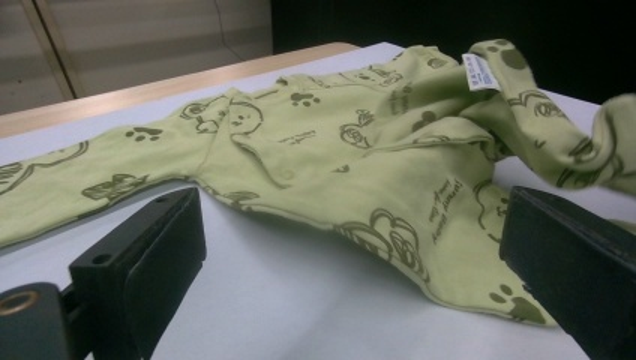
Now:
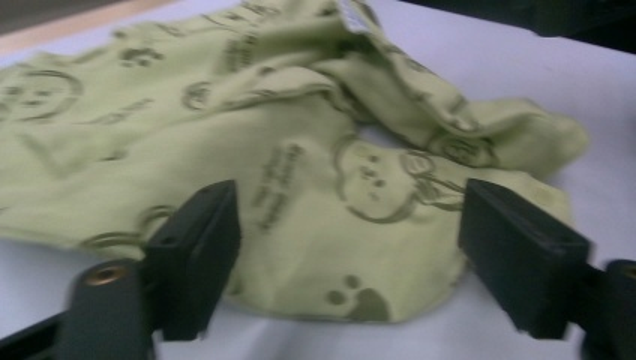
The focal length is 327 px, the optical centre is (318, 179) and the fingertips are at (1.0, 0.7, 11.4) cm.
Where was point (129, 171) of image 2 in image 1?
[357, 181]
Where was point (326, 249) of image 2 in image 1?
[478, 263]
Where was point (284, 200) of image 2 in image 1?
[445, 220]
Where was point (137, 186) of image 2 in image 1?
[365, 193]
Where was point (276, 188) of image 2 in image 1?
[442, 210]
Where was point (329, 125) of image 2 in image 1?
[476, 168]
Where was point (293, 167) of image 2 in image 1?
[453, 196]
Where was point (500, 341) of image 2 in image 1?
out of view
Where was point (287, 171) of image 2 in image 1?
[448, 199]
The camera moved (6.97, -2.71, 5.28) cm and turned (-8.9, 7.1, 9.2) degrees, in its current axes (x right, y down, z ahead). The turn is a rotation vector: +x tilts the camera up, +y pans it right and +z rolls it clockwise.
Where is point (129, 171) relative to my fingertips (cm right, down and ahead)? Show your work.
Match in image 1: (357, 181)
Lens distortion: small
With the camera's turn undone = (357, 181) rotated by (8.9, -7.1, -9.2) degrees = (312, 127)
Parallax in x = 312 - 129 = 183 px
Pixels from centre = 312 - 318 = -6 px
Depth = (focal length * move right - pixels from centre * move ahead) / parallax = (327 * 6.97 - (-6) * 5.28) / 183 = (2279.19 - (-31.68)) / 183 = 2310.87 / 183 = 12.6 cm
Right of the camera = (x - centre x) * depth / focal length = (129 - 318) * 12.6 / 327 = -7.3 cm
Down from the camera = (y - centre y) * depth / focal length = (171 - 179) * 12.6 / 327 = -0.3 cm
From the fingertips = (right, down, depth) - fingertips = (-7.3, -0.3, 12.6) - (1.0, 0.7, 11.4) = (-8.3, -1.0, 1.2) cm
Would closing now pinch that exact spot? no
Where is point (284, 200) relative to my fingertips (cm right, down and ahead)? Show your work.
Match in image 1: (445, 220)
Lens distortion: small
With the camera's turn undone = (445, 220) rotated by (8.9, -7.1, -9.2) degrees = (401, 152)
Parallax in x = 401 - 284 = 117 px
Pixels from centre = 401 - 318 = 83 px
Depth = (focal length * move right - pixels from centre * move ahead) / parallax = (327 * 6.97 - 83 * 5.28) / 117 = (2279.19 - 438.24) / 117 = 1840.95 / 117 = 15.7 cm
Right of the camera = (x - centre x) * depth / focal length = (284 - 318) * 15.7 / 327 = -1.6 cm
Down from the camera = (y - centre y) * depth / focal length = (200 - 179) * 15.7 / 327 = 1.0 cm
From the fingertips = (right, down, depth) - fingertips = (-1.6, 1.0, 15.7) - (1.0, 0.7, 11.4) = (-2.6, 0.3, 4.3) cm
Would closing now pinch that exact spot? no
